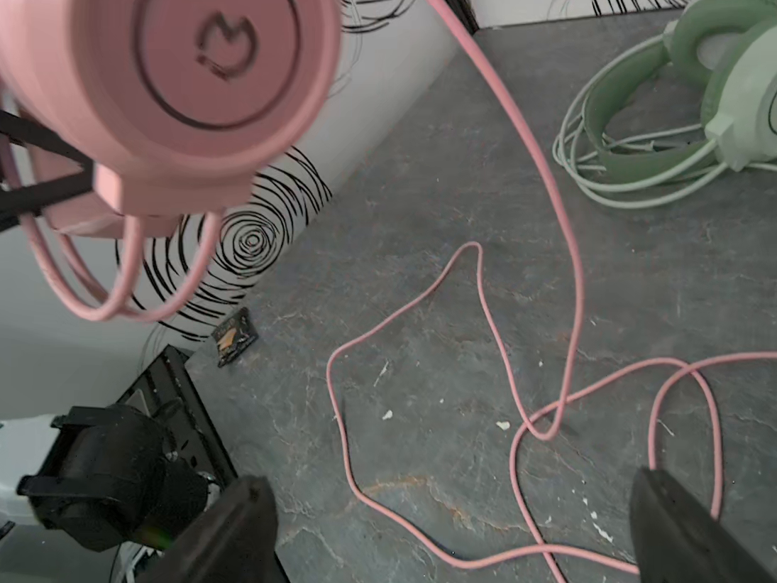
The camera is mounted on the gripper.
1. To list the green headset after the pink headphones when naming things across the image from one edge to the other, which edge, right or left, do you begin at?
left
2. In the OpenGL convention, where the camera looks down the negative z axis, which object has the more negative z value, the pink headphones or the green headset?
the green headset
3. If a printed copy of the photo were rotated by 180 degrees once, where would the green headset be, right or left?
left
4. Is the pink headphones's pixel x-coordinate greater than half the image width?
no
